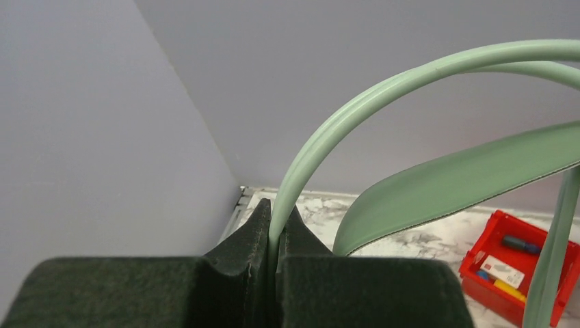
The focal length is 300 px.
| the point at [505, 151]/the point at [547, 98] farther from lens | The point at [547, 98] |
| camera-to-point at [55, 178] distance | 0.392 meters |
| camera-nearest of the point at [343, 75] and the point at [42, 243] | The point at [42, 243] |
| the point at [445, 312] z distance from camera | 0.030 meters |
